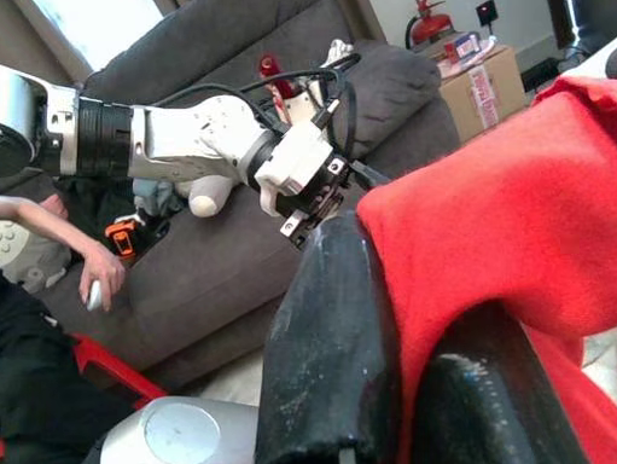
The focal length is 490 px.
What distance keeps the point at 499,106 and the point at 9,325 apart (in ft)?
4.218

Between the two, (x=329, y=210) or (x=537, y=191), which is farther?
(x=329, y=210)

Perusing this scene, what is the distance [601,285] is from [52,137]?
395 millimetres

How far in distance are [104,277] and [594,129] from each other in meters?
1.141

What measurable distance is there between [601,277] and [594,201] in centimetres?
1.0

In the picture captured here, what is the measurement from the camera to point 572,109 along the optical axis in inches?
2.56

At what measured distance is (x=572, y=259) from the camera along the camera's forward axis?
0.060 meters

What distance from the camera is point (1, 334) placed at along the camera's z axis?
39.18 inches

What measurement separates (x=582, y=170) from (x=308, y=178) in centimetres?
31.4

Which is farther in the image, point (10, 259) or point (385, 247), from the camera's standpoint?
point (10, 259)

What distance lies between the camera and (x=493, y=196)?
0.200 ft

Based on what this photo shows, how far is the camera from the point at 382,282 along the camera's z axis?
6.3cm

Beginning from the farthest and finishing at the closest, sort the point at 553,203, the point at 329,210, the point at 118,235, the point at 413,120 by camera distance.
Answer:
1. the point at 118,235
2. the point at 413,120
3. the point at 329,210
4. the point at 553,203

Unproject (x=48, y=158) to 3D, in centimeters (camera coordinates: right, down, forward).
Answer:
(-19.9, -5.6, 38.3)

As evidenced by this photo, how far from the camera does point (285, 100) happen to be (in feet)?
3.924

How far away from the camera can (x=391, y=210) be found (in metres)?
0.068

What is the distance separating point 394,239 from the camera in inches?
2.58

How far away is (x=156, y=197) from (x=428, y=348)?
1.356 meters

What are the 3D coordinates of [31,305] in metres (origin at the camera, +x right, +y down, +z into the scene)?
(-0.594, 0.157, 1.064)

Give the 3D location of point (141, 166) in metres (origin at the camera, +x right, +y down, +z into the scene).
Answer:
(-0.137, -0.054, 0.408)

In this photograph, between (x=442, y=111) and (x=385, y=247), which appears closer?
(x=385, y=247)

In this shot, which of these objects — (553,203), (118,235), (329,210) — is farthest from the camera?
(118,235)

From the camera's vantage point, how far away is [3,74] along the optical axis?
34.6 centimetres
